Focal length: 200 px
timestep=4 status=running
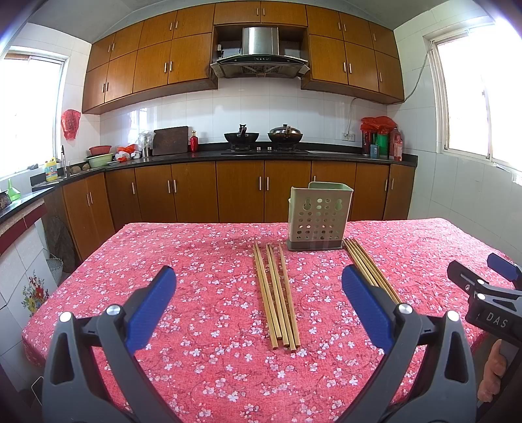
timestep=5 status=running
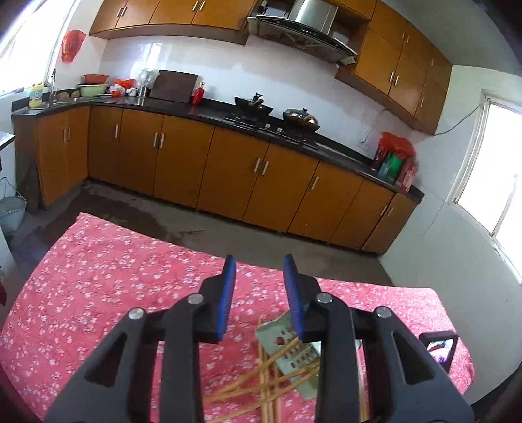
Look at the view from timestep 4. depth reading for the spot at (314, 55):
1.39 m.
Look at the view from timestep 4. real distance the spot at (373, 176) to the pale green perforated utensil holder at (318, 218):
1.53 m.
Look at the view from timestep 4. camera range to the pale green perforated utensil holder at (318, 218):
0.41 m.
